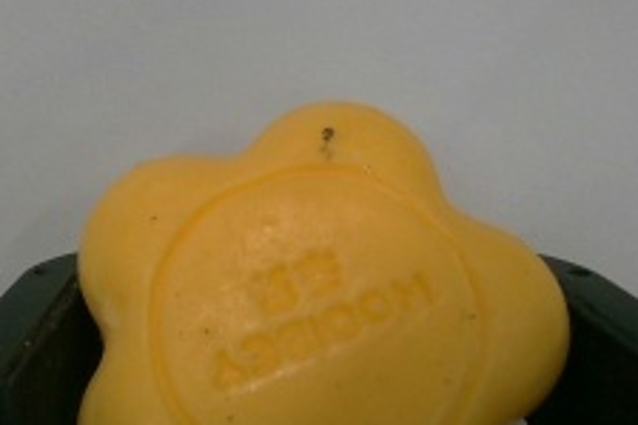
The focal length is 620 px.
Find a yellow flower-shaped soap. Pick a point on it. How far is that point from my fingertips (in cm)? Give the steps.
Where the fingertips would meet: at (289, 298), depth ≈ 11.4 cm
Yellow flower-shaped soap: at (334, 323), depth ≈ 6.0 cm
Ahead = object depth - fingertip depth = 6.0 - 11.4 = -5.4 cm
Right of the fingertips ≈ 0.0 cm
Down from the fingertips ≈ -0.1 cm
Total distance = √(ahead² + right² + down²) = √((-5.4)² + 0.0² + (-0.1)²) = 5.4 cm
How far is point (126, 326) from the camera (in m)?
0.063
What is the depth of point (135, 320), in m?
0.062
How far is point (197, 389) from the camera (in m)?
0.059
